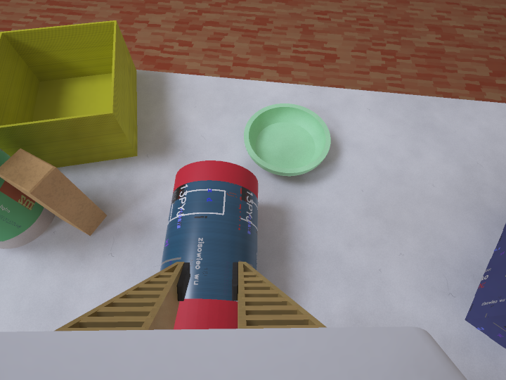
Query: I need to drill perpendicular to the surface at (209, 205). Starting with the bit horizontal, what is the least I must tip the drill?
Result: 89 degrees.
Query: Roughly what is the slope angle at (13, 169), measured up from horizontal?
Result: 0 degrees.
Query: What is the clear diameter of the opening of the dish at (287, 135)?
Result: 6.7 centimeters.
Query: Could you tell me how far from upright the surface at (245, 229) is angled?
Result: 41 degrees.
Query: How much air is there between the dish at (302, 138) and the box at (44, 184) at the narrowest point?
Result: 12.4 centimeters.
